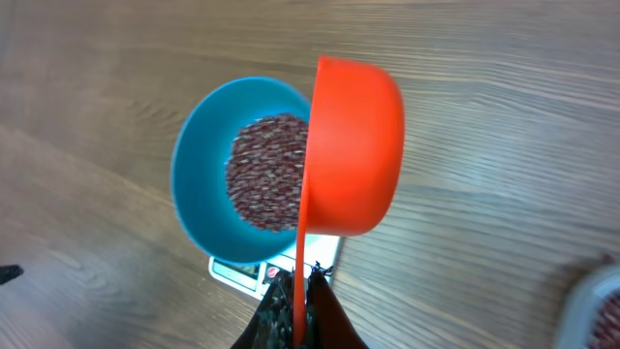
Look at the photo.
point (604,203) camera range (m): 0.25
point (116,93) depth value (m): 0.52
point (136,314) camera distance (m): 0.45
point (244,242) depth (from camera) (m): 0.31
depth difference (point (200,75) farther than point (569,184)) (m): 0.19
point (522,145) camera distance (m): 0.28
